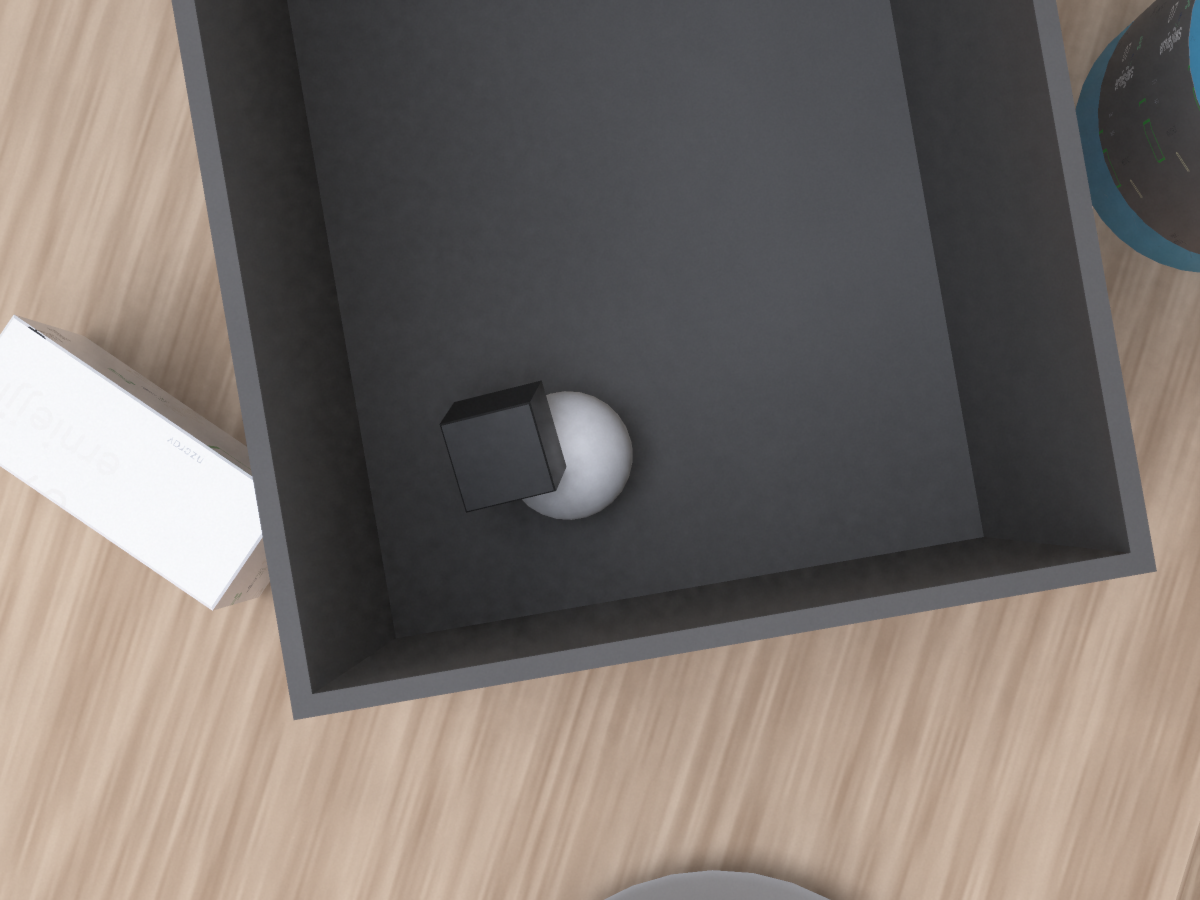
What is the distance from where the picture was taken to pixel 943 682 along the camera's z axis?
0.772 meters

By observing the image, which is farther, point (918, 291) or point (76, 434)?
point (918, 291)

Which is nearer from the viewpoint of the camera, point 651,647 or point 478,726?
point 651,647

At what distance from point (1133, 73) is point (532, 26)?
0.195 meters

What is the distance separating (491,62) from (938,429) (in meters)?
0.184

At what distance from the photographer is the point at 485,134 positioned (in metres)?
0.773

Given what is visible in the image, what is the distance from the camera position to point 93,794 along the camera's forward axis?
773mm

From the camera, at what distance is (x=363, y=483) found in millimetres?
752

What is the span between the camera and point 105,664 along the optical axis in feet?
2.537

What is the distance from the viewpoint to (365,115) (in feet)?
2.537

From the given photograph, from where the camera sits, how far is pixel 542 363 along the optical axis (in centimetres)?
77.2

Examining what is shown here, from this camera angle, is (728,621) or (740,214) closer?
(728,621)

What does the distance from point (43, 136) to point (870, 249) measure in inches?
10.52

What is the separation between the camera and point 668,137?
2.536ft

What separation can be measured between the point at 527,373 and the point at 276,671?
0.408 feet

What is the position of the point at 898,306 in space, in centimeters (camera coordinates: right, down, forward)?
(9.5, -4.6, 77.2)

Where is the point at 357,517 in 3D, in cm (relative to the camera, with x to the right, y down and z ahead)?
(-7.2, 2.0, 71.7)
